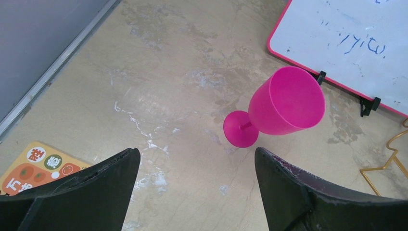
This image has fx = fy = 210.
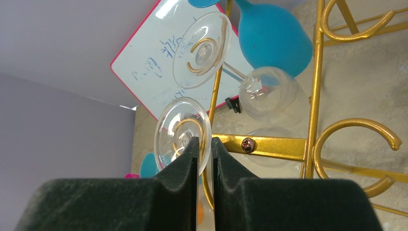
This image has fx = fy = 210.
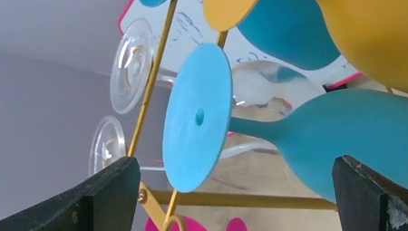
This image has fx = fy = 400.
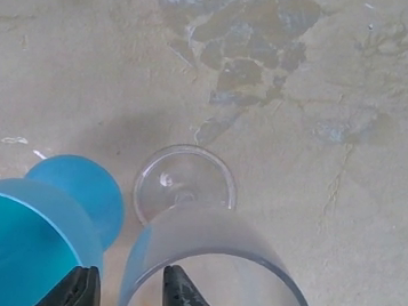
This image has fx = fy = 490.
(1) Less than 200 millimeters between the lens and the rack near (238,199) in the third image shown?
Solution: no
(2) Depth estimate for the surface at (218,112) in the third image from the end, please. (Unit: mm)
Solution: 626
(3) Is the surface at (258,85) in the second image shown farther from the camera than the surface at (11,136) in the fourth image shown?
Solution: no
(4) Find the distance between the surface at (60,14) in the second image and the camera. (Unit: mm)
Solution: 526
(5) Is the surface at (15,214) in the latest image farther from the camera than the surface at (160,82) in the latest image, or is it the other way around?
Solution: surface at (160,82) in the latest image
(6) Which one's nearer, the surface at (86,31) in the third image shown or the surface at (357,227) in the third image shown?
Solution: surface at (357,227) in the third image shown
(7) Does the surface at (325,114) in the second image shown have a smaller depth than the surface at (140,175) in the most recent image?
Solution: no
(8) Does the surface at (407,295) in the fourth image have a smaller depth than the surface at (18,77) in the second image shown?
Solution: yes
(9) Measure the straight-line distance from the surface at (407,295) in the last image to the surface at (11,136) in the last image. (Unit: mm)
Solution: 295
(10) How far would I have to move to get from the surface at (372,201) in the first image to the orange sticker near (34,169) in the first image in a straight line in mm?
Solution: 374
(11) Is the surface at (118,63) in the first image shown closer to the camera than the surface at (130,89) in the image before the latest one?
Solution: no
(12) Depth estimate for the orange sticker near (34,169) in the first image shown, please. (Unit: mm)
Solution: 288
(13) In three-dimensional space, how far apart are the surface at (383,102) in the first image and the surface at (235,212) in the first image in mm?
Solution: 444
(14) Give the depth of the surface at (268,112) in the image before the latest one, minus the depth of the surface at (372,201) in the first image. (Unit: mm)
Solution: 298
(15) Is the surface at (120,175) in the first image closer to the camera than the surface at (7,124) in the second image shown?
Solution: yes
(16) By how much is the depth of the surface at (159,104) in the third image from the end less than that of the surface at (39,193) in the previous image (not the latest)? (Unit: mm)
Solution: 257
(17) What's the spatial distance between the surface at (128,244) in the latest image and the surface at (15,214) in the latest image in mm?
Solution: 99
